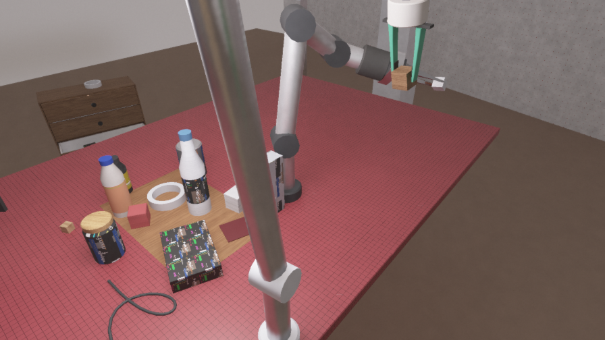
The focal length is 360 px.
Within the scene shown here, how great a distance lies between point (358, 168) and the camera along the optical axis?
1.127m

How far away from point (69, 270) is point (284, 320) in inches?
20.76

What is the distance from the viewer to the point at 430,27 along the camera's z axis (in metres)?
0.678

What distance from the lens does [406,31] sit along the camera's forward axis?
8.184 feet

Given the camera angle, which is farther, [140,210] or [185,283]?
[140,210]

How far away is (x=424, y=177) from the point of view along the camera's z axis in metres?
1.084

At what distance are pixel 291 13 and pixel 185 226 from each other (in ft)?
1.757

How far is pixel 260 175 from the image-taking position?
1.293 ft

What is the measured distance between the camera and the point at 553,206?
2.223 m

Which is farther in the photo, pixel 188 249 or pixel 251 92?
pixel 188 249

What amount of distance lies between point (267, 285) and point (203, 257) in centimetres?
29.9

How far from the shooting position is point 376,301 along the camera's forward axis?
1651 mm

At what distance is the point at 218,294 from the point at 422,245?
147.6 cm

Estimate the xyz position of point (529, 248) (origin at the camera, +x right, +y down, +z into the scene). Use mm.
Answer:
(1220, 424, 1925)

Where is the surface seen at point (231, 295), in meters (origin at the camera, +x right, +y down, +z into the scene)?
(-0.144, 0.256, 0.731)

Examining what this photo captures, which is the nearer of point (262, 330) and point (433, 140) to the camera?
point (262, 330)

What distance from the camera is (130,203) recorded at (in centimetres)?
93.9
